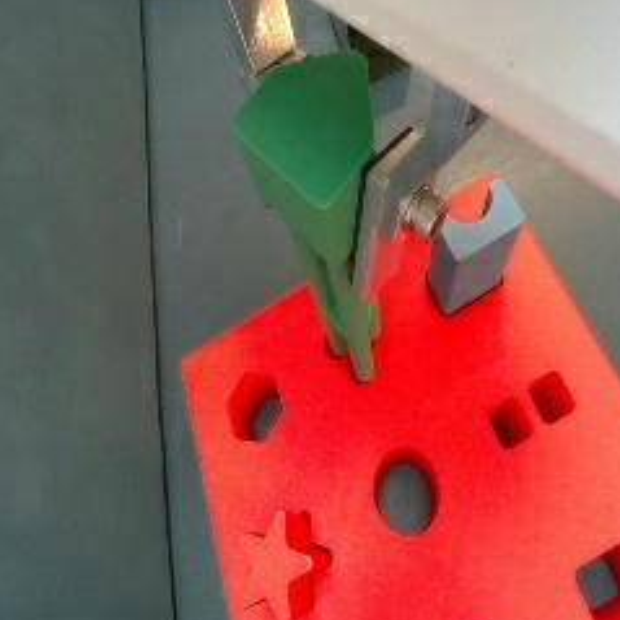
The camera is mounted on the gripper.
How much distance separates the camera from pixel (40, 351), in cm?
27.2
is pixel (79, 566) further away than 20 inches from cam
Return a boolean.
False
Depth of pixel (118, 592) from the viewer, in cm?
25.1
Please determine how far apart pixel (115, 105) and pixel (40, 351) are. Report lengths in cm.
21.2
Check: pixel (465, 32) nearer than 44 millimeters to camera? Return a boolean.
False
